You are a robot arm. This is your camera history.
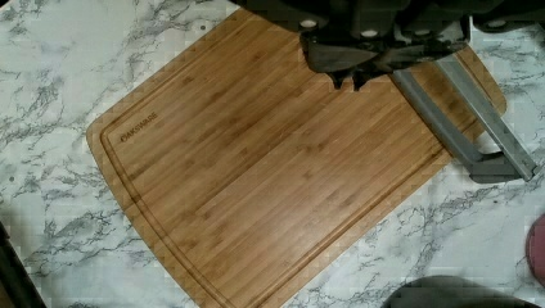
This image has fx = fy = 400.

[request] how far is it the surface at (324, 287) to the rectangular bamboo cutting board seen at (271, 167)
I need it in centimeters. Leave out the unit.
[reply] 14.6
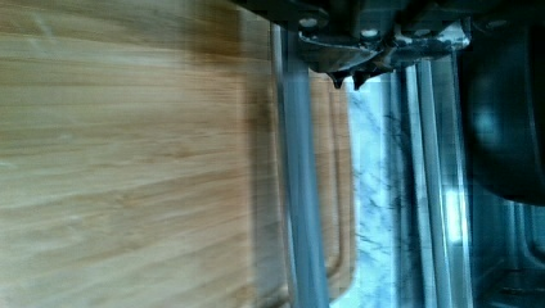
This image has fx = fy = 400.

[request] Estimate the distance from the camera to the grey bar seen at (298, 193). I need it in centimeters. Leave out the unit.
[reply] 16.7
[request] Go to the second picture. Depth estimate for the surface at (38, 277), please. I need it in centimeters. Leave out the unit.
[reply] 11.6
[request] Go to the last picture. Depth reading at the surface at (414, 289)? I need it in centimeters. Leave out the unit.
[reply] 33.2
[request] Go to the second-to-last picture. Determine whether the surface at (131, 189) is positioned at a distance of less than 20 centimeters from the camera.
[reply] No.
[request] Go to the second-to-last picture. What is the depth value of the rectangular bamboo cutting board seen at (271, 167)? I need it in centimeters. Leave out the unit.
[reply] 44.4
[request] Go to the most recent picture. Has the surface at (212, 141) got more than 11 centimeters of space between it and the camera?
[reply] Yes.
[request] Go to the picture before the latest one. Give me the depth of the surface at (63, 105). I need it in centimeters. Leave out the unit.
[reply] 46.1
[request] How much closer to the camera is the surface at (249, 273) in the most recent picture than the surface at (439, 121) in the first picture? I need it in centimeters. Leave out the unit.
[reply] 25.3
